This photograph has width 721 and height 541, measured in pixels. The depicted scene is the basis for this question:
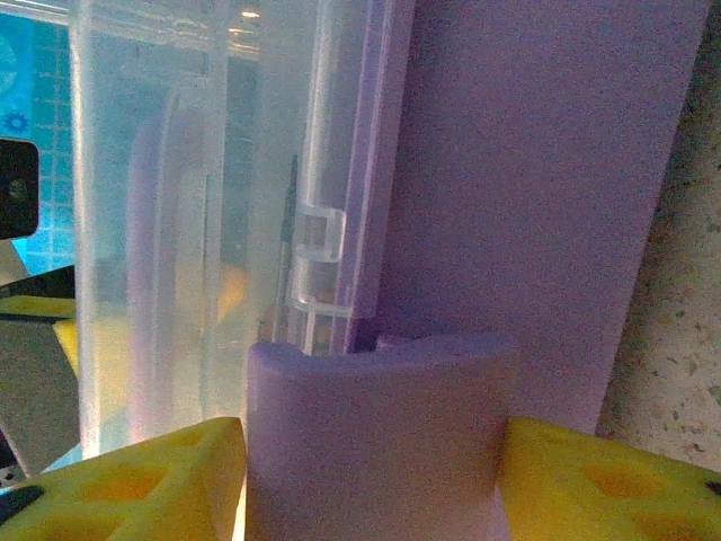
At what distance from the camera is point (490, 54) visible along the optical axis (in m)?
0.088

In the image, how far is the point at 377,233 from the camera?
8.4 centimetres

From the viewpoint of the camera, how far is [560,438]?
77mm

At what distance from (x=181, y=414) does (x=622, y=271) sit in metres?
0.104

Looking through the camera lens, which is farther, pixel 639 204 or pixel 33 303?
pixel 33 303

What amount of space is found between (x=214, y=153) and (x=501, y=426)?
0.080 m

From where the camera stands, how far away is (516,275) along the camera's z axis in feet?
0.311

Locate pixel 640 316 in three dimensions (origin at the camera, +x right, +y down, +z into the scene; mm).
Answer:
(78, 12, 123)

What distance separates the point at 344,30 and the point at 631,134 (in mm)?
64

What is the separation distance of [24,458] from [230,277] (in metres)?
0.107

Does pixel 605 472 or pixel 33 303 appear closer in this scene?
pixel 605 472

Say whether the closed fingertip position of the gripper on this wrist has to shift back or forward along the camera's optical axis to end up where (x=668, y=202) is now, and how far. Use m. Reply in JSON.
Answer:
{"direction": "forward", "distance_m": 0.023}

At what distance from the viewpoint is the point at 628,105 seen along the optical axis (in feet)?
0.299

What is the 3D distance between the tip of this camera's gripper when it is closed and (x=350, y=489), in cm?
1.6

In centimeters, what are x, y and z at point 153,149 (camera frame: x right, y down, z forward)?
(-4.3, -2.6, 9.0)

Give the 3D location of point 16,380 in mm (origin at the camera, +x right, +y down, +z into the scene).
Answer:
(-105, 32, 132)

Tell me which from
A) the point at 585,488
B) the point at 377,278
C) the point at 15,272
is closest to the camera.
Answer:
the point at 585,488

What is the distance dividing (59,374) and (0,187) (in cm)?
9.4

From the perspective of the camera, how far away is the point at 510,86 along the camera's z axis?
0.291 feet

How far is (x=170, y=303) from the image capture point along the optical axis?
0.307 ft

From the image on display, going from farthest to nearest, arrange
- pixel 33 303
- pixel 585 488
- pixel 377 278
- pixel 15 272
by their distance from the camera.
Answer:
pixel 15 272
pixel 33 303
pixel 377 278
pixel 585 488

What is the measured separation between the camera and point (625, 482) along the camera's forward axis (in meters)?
0.070

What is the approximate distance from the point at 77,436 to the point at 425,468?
11.5 centimetres

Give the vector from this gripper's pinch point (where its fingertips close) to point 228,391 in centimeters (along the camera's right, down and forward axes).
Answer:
(-3.1, -0.9, 0.4)

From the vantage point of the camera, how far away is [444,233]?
0.301 feet

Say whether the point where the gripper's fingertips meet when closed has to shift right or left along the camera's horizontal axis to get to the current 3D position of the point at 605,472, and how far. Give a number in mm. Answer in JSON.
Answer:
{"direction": "right", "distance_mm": 38}

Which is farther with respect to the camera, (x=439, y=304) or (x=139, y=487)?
(x=439, y=304)
